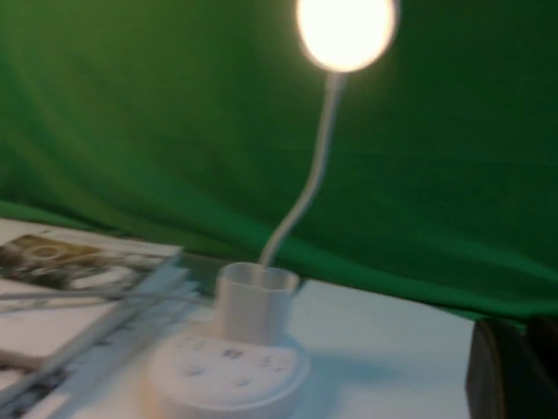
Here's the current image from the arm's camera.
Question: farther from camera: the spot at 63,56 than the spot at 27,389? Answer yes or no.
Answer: yes

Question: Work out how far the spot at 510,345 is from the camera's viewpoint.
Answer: Around 3.6 inches.

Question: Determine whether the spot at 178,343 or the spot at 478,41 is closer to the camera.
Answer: The spot at 178,343.

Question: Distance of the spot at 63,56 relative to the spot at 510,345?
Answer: They're about 29.5 inches apart.

